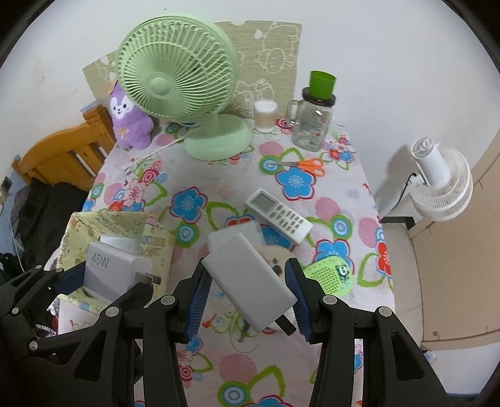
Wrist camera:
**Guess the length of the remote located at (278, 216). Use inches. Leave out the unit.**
4.7

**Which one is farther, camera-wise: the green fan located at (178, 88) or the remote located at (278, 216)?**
remote

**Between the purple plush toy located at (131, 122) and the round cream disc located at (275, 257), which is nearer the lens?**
round cream disc

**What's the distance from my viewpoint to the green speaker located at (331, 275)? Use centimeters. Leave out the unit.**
28.0

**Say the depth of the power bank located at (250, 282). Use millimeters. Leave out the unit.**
85

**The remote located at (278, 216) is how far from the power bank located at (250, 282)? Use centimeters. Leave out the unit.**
24.4

